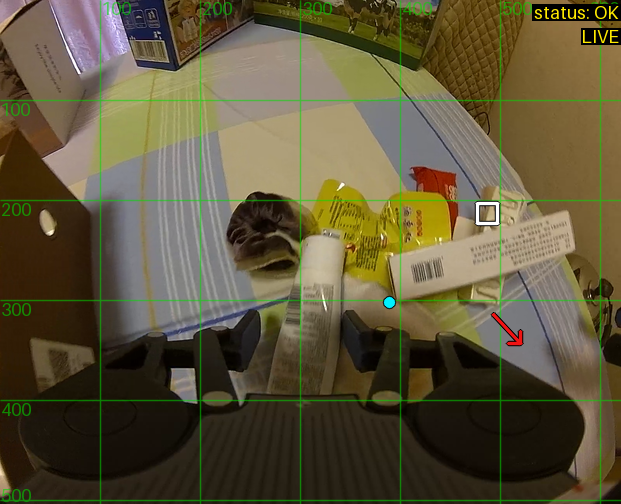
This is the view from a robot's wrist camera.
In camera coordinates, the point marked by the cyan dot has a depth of 0.156 meters.
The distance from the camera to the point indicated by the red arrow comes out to 0.182 meters.
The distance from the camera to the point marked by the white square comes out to 0.172 meters.
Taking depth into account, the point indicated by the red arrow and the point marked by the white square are 0.118 meters apart.
